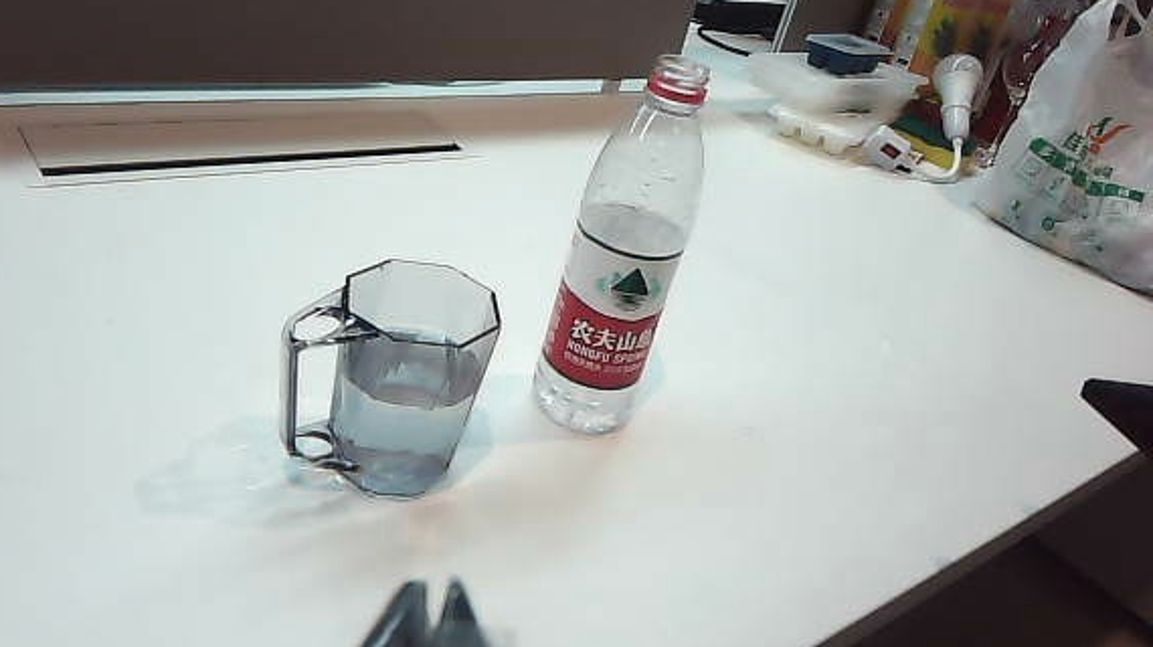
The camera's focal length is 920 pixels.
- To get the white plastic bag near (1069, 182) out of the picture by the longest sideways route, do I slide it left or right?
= left
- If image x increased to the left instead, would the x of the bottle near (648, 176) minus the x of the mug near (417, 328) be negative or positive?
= negative
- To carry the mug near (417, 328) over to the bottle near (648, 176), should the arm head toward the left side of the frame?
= no
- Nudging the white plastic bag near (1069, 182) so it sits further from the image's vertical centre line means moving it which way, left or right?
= right
